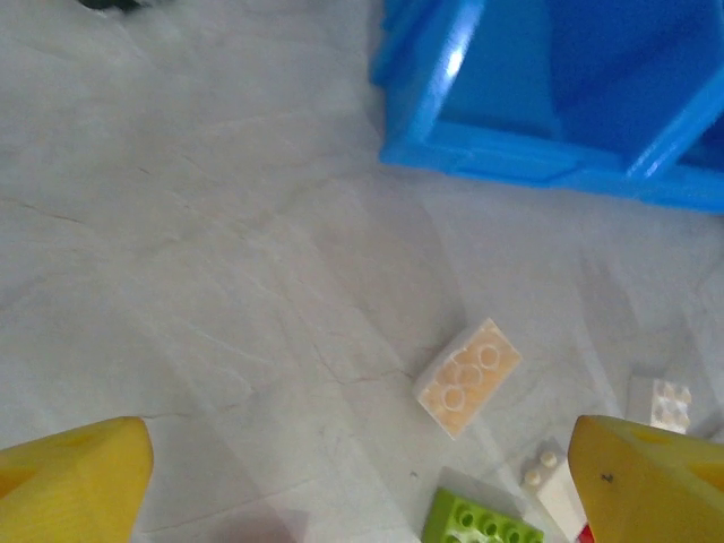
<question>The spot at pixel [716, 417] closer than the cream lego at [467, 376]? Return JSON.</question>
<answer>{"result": false}</answer>
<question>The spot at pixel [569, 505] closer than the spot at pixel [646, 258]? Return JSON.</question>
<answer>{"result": true}</answer>
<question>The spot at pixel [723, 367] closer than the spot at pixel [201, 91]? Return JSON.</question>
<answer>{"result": false}</answer>
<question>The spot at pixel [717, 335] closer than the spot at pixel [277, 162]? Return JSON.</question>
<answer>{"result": false}</answer>
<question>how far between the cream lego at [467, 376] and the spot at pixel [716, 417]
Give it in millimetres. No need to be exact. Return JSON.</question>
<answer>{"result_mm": 234}</answer>
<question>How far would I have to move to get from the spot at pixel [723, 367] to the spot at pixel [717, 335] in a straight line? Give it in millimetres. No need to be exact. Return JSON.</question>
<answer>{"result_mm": 25}</answer>
